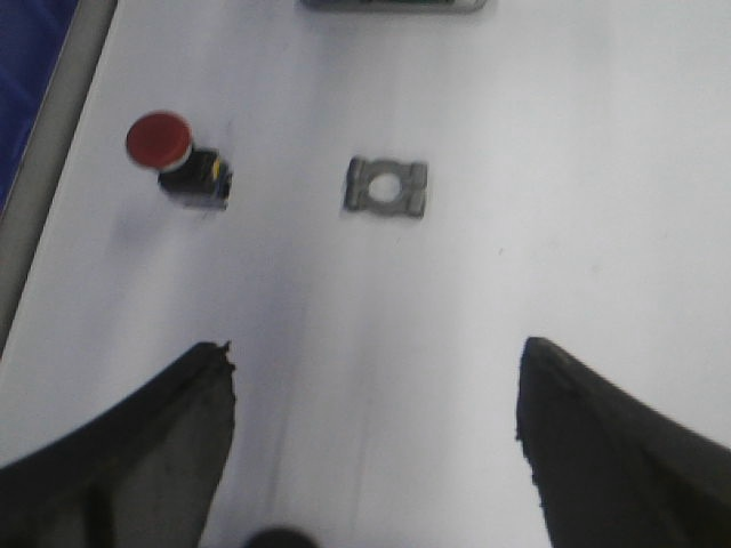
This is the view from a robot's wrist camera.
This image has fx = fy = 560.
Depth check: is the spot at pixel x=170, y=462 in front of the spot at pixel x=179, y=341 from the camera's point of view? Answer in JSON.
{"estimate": true}
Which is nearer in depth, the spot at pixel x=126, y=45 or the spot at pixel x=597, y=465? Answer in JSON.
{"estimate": "spot at pixel x=597, y=465"}
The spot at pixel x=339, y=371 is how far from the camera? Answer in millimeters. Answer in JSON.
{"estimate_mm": 338}
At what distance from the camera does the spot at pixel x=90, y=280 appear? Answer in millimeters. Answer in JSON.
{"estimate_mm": 372}
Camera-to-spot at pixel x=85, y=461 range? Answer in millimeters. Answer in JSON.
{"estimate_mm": 70}
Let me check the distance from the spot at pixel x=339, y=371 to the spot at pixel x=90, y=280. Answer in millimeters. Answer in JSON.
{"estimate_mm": 176}
